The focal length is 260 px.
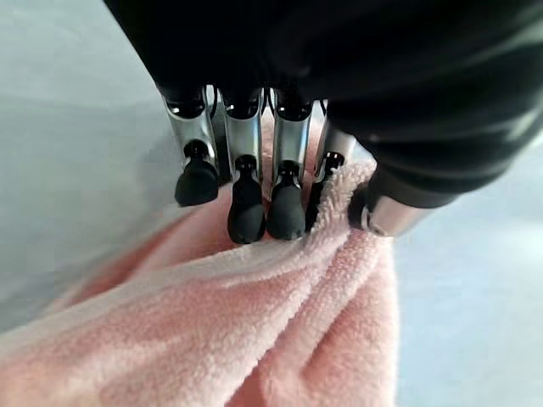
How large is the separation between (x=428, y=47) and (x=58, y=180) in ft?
0.691

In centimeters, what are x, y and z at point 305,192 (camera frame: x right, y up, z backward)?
(1.4, 1.4, -13.9)

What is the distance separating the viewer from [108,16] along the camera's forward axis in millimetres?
166

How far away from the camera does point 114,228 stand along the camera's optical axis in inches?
7.00

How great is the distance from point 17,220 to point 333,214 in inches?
7.67

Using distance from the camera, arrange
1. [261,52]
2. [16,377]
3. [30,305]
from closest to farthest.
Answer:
[261,52], [16,377], [30,305]

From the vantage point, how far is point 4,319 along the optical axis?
0.156 meters

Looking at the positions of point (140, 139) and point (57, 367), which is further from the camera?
point (140, 139)

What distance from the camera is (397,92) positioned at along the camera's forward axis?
52 millimetres

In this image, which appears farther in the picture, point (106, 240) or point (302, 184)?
point (106, 240)

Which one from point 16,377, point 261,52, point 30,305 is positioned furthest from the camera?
point 30,305

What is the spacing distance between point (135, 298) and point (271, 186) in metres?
0.087

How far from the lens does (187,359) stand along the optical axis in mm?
119

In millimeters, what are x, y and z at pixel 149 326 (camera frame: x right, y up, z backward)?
(-59, -50, -124)

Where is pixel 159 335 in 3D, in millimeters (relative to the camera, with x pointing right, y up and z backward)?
(-55, -54, -123)

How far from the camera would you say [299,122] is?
119mm

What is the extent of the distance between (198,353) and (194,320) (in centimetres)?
1.4

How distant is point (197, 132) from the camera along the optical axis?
0.395 feet

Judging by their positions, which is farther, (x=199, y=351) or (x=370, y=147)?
(x=199, y=351)

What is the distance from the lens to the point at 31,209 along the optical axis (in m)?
0.168

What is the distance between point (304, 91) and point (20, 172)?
19.4 centimetres

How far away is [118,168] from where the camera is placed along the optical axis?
181mm

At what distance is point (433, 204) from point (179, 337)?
11.7cm
